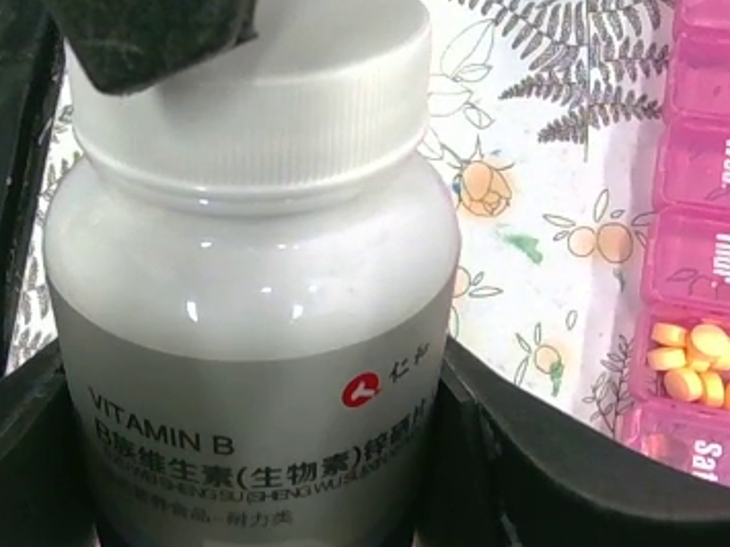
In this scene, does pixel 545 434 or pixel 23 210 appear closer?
pixel 545 434

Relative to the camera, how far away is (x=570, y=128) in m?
0.272

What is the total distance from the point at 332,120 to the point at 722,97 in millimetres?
210

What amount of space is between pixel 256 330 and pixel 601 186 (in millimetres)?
211

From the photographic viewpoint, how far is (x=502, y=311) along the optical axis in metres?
0.263

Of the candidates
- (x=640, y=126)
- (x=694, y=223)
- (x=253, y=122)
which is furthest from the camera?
(x=640, y=126)

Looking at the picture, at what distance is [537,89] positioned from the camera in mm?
275

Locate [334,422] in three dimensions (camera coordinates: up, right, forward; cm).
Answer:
(-1.6, -0.3, 8.8)

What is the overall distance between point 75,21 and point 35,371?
64 millimetres

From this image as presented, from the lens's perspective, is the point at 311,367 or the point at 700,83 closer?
the point at 311,367

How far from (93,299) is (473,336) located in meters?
0.191

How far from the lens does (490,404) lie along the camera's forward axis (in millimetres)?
102

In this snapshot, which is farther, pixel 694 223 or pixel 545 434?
pixel 694 223

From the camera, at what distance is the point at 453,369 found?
11.5 centimetres

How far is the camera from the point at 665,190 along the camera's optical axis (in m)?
0.247

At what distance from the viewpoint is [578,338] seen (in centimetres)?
26.1

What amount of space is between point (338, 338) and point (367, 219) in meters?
0.012

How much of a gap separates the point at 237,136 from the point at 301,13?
0.019 metres

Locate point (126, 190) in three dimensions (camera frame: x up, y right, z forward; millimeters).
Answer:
(8, -24, 77)

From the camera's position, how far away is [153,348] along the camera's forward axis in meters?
0.081

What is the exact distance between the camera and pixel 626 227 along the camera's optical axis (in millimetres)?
266

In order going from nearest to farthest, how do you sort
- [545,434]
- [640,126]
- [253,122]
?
[253,122] → [545,434] → [640,126]

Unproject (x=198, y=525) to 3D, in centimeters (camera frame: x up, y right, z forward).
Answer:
(-3.0, -2.0, 9.5)
